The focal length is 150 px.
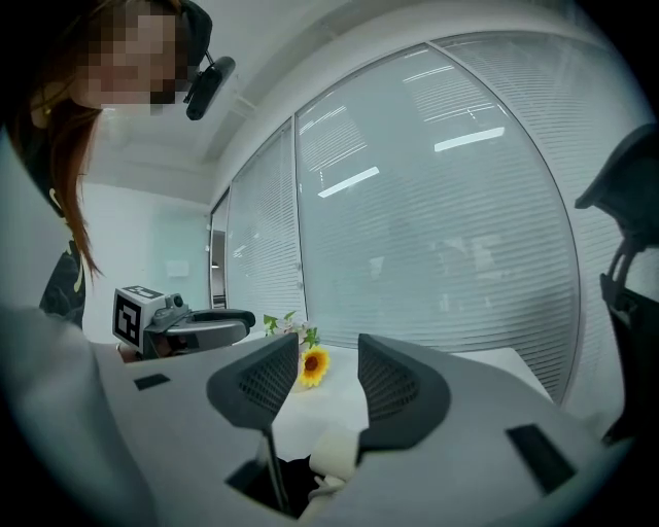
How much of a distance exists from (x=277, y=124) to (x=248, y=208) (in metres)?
0.813

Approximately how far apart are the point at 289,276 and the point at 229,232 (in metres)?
1.105

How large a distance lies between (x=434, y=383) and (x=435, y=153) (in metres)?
0.679

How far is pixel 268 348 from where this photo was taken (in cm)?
7.3

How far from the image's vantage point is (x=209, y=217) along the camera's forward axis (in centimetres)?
210.8

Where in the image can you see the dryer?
(336, 452)

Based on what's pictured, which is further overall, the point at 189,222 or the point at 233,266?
the point at 189,222

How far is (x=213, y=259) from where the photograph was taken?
2.012 metres

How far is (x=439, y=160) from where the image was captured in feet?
1.413

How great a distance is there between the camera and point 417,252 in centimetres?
48.0

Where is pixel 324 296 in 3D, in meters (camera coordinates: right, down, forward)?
(-0.020, 0.175, 0.688)

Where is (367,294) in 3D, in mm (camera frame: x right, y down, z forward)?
(145, 140, 576)

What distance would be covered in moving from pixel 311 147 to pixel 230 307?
1509 millimetres

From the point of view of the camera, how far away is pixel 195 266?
1.818m

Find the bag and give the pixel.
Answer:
(293, 480)

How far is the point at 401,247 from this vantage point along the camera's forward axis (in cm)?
51.4

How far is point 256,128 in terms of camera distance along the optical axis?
1.347m

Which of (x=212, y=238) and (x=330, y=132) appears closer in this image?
(x=330, y=132)

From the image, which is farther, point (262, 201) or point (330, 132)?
point (262, 201)
